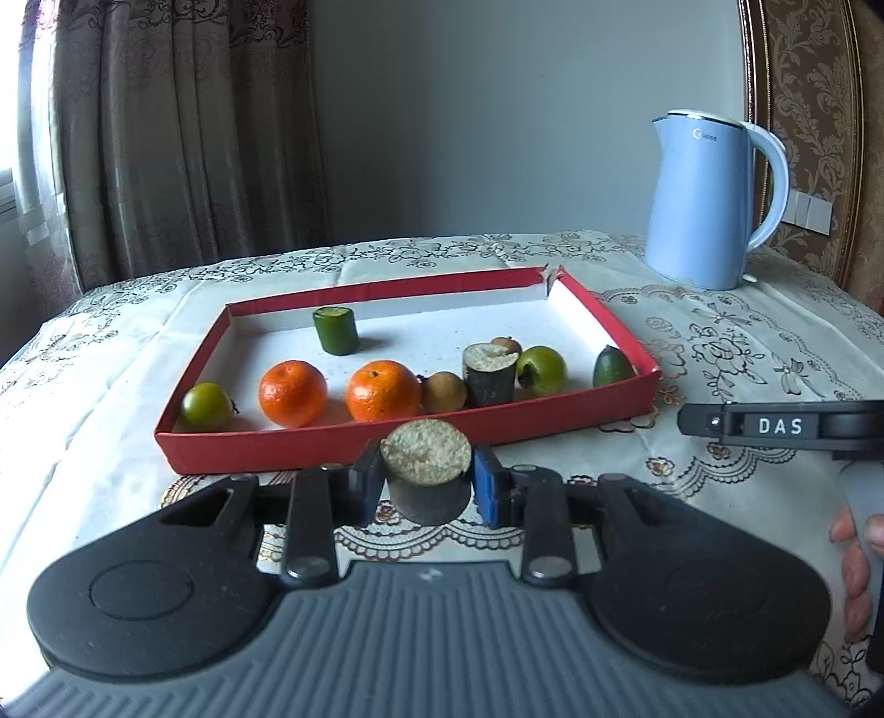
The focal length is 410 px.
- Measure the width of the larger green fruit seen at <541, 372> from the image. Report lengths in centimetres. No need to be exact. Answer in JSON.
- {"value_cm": 3}
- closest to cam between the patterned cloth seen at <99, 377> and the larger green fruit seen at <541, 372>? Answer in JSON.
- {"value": "larger green fruit"}
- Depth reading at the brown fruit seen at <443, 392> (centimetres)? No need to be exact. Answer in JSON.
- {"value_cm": 24}
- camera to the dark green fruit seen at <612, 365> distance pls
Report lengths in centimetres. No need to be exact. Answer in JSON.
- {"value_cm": 24}
